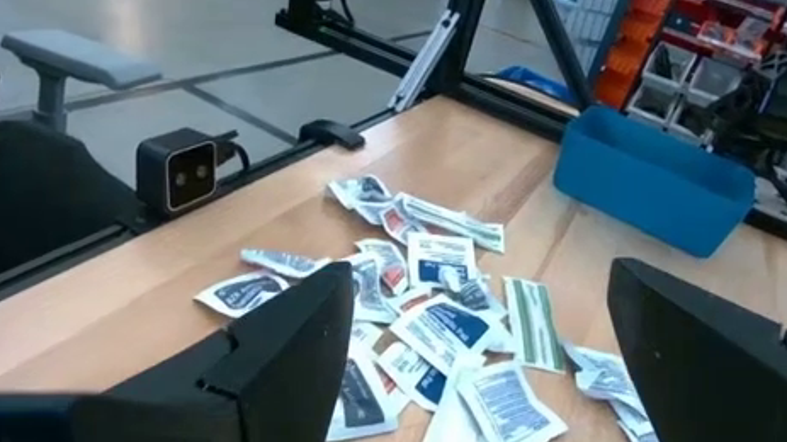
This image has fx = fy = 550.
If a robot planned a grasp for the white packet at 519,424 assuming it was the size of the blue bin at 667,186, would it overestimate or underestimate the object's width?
Overestimate.
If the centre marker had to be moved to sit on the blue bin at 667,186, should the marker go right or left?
Right.
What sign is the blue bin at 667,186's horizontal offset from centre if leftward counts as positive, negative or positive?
Negative.
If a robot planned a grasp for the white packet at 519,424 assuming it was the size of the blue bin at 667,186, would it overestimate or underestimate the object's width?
Overestimate.
